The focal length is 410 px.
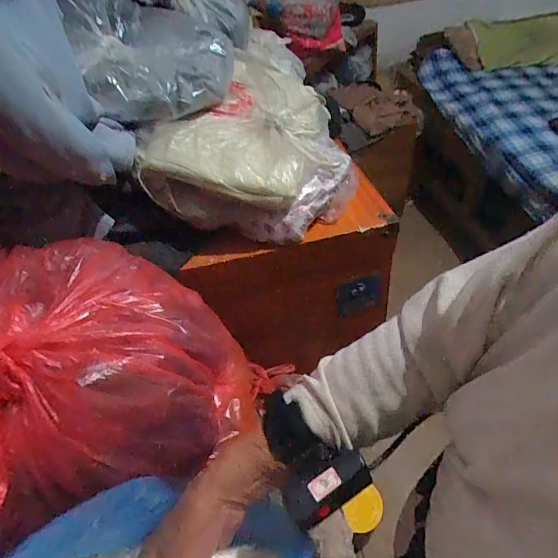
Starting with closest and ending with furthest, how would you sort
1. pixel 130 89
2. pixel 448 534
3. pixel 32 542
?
pixel 448 534, pixel 32 542, pixel 130 89

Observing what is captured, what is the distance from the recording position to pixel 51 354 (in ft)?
1.182

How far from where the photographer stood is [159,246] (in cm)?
58.2

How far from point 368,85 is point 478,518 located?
6.615ft

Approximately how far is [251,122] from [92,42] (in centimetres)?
22.4

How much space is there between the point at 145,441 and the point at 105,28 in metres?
0.538

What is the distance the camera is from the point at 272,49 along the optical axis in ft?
3.137

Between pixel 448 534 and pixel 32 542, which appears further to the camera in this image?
pixel 32 542

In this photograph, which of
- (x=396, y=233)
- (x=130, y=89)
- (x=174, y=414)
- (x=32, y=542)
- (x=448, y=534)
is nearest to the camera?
(x=448, y=534)

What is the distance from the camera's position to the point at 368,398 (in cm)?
34.5

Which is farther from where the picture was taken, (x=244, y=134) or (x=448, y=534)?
(x=244, y=134)

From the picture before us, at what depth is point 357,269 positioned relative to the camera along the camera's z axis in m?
0.633

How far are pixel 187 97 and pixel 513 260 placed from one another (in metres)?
0.453

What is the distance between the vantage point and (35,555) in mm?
313

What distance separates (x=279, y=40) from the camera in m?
1.005

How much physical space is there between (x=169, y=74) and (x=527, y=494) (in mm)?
585

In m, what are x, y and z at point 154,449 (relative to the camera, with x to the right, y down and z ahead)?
(-0.118, 0.161, 0.387)

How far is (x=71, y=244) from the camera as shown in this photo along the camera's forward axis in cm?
44.7

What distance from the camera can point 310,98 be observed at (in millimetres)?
668

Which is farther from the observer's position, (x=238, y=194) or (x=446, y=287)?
(x=238, y=194)

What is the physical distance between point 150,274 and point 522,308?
1.260 ft

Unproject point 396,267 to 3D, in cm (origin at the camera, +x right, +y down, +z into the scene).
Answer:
(18.3, -1.9, 63.8)

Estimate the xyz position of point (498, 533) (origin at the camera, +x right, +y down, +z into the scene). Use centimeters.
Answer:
(11.6, 13.5, 21.7)
